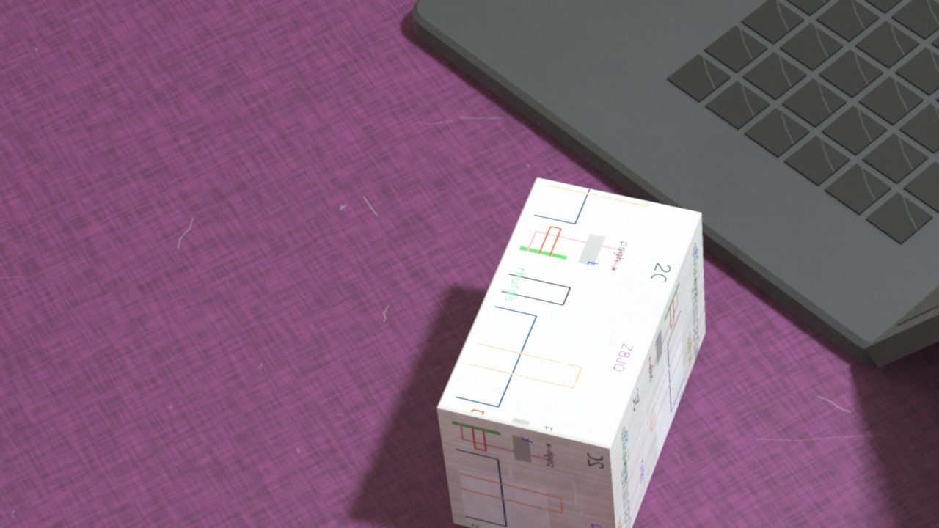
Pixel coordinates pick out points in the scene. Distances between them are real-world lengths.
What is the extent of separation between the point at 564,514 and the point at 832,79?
0.211 meters

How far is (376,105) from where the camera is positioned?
1146mm

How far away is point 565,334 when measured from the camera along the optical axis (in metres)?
0.991

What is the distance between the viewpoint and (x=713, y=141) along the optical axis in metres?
1.106

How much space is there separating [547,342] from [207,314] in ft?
0.502

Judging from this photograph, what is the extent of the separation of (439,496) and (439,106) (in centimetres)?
17.1

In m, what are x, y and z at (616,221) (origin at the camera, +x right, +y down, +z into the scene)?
(0.047, -0.014, 1.018)

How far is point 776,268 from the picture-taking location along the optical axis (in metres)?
1.069

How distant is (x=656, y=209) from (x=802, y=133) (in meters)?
0.105

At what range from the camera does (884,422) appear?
1039 millimetres

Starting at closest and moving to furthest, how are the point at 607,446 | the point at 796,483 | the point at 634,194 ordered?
the point at 607,446 → the point at 796,483 → the point at 634,194

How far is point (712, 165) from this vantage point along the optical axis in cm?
110.0

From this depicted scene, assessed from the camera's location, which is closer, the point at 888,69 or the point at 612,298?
the point at 612,298

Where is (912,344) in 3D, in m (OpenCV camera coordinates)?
(0.143, 0.026, 1.019)

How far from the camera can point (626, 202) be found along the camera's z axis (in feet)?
3.357

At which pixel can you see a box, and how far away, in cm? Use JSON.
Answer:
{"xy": [574, 362], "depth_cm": 98.4}

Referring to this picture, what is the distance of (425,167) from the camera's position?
112.5cm

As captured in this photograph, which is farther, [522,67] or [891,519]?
[522,67]
